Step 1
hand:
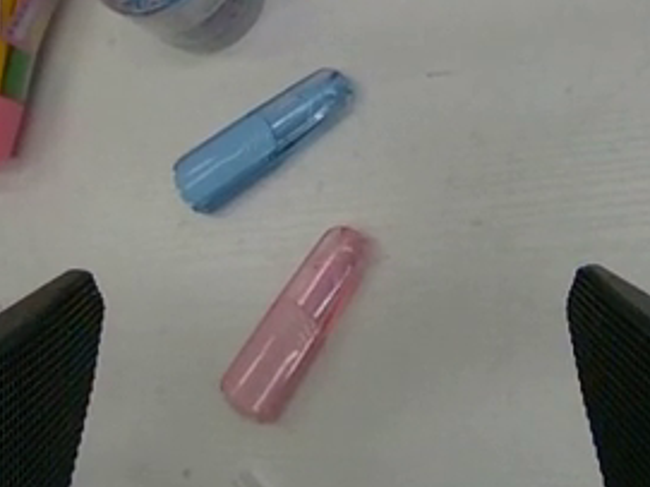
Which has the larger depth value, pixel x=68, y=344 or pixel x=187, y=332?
Pixel x=187, y=332, by depth.
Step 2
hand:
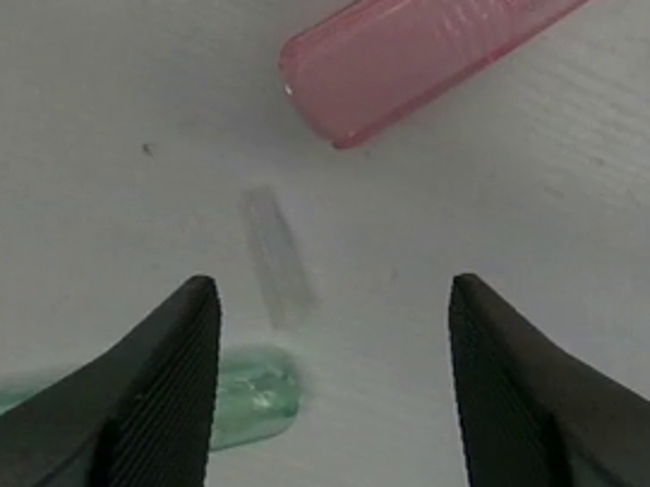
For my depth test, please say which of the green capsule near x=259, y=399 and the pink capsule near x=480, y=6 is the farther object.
The green capsule lies farther out.
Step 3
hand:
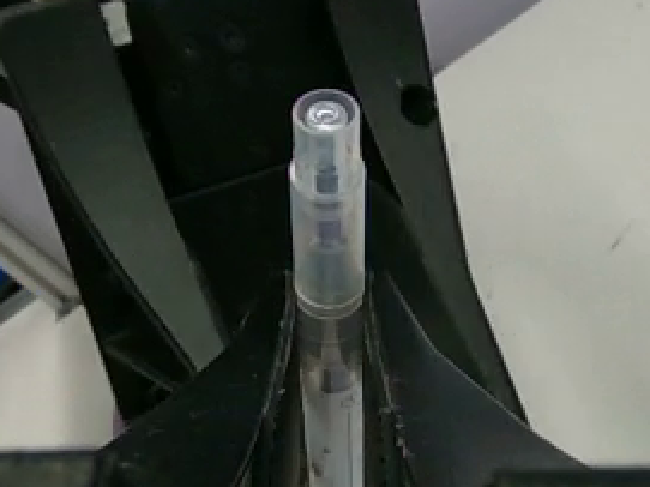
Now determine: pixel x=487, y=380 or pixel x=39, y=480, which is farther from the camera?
That would be pixel x=487, y=380.
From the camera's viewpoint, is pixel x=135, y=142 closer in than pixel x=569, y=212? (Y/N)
Y
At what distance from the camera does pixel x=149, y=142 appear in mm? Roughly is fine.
It's 203 millimetres away.
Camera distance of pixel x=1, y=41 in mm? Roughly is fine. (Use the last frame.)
Maybe 178 millimetres.
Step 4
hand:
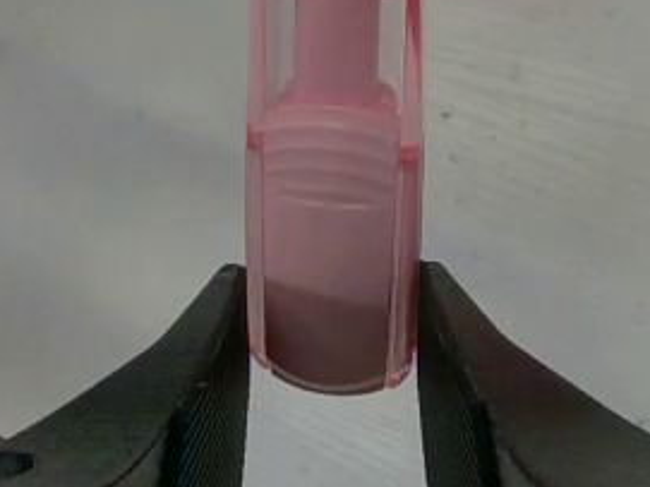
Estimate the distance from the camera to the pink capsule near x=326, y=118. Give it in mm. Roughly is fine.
126 millimetres from the camera.
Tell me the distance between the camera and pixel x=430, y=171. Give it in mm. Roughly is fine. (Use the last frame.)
It's 336 millimetres away.
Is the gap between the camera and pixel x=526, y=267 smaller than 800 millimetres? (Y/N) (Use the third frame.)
Y
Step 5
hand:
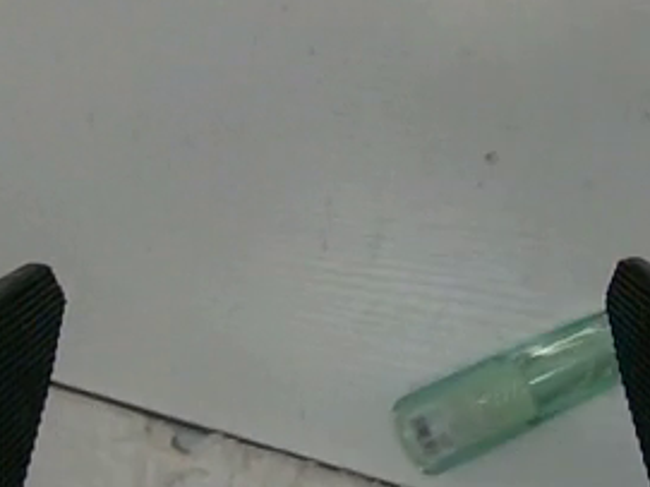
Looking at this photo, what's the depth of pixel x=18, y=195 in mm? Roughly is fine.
It's roughly 403 millimetres from the lens.
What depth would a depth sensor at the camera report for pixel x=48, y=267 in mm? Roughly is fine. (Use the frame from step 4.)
Around 404 millimetres.
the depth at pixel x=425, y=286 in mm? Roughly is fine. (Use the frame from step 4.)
Maybe 134 millimetres.
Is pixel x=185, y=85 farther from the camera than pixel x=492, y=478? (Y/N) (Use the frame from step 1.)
Y
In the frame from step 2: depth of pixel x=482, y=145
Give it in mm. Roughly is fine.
Depth: 212 millimetres.
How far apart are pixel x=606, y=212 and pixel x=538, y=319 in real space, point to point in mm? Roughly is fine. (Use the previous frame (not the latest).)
Just about 42 millimetres.
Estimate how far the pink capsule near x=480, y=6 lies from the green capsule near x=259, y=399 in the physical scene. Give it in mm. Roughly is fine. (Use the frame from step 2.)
Roughly 111 millimetres.
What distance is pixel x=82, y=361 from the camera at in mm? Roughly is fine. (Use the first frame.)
Approximately 139 millimetres.
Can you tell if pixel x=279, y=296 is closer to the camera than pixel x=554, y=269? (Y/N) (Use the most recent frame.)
N
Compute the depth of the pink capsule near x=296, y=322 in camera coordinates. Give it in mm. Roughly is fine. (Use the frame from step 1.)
Roughly 377 millimetres from the viewpoint.
